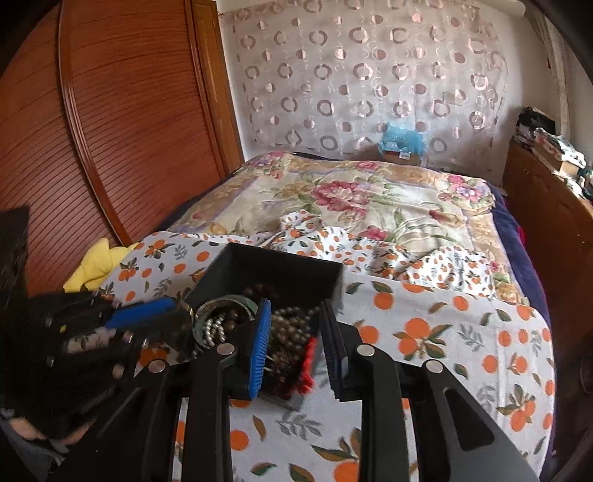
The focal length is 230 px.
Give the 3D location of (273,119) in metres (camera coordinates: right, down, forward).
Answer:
(-0.204, -1.200, 1.857)

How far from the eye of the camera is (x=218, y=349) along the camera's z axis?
0.07m

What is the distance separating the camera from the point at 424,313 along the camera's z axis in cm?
20.7

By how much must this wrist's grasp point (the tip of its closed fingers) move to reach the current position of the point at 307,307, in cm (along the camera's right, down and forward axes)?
(1.2, 2.3, 10.5)

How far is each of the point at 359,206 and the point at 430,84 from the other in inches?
53.17

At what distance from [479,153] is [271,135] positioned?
6.168ft

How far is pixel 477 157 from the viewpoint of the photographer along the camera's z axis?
1296 mm

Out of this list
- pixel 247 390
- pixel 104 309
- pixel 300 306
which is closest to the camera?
pixel 247 390

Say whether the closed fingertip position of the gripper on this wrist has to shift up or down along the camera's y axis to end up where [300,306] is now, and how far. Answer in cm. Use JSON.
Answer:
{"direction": "down", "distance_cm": 2.3}

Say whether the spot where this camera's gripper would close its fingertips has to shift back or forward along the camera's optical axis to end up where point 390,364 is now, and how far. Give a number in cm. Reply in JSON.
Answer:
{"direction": "back", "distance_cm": 6.1}

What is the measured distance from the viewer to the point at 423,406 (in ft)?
0.18

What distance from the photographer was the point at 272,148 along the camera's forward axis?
2.06 m

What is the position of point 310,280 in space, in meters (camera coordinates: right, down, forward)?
(0.014, 0.029, 0.220)

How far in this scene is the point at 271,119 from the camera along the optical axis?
1.86 meters

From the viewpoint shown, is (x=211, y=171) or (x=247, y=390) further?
(x=211, y=171)

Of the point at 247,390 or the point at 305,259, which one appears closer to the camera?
the point at 247,390

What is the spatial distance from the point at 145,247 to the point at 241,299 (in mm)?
273

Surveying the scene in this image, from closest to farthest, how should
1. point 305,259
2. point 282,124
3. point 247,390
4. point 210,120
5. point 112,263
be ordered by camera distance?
1. point 247,390
2. point 305,259
3. point 112,263
4. point 210,120
5. point 282,124

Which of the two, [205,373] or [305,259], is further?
[305,259]

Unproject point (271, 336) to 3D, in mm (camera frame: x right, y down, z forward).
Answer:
(-21, 78, 196)

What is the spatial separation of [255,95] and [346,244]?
1.82m

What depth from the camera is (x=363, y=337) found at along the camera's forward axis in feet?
0.67

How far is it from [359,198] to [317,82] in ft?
4.19

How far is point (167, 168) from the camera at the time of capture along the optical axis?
888 mm

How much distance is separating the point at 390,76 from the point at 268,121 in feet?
3.83

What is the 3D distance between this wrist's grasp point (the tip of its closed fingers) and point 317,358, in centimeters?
6.8

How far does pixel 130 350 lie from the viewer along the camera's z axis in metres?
0.10
